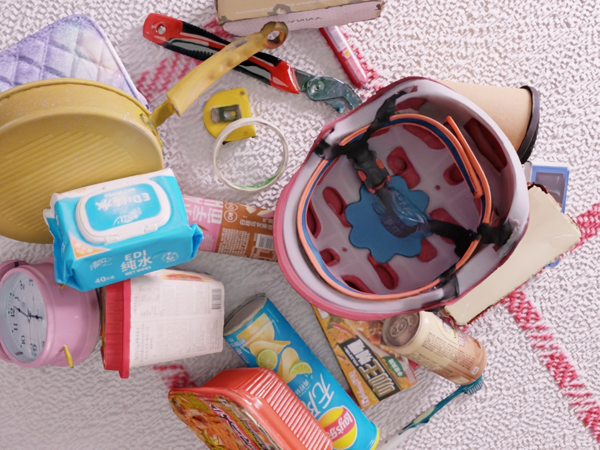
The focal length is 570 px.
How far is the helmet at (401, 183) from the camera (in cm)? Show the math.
Opposite edges: (276, 202), (529, 201)
True size across the line of sight ≈ 25.9 cm
Apparent size = √((529 - 276)² + (202 - 201)²) = 253 px
Depth = focal length · true size / apparent size = 570 · 25.9 / 253 = 58.4 cm
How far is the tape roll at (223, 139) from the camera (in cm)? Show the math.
Opposite edges: (212, 154), (288, 154)
True size across the line of sight ≈ 8.5 cm
Apparent size = 288 - 212 = 76 px
Depth = focal length · true size / apparent size = 570 · 8.5 / 76 = 63.8 cm
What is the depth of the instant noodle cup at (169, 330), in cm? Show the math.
Opposite edges: (101, 323), (224, 323)
True size across the line of sight ≈ 13.2 cm
Apparent size = 224 - 101 = 123 px
Depth = focal length · true size / apparent size = 570 · 13.2 / 123 = 61.2 cm
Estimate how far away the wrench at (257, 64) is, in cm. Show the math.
Opposite edges: (144, 23), (360, 103)
True size across the line of sight ≈ 25.8 cm
Apparent size = √((360 - 144)² + (103 - 23)²) = 230 px
Depth = focal length · true size / apparent size = 570 · 25.8 / 230 = 63.9 cm
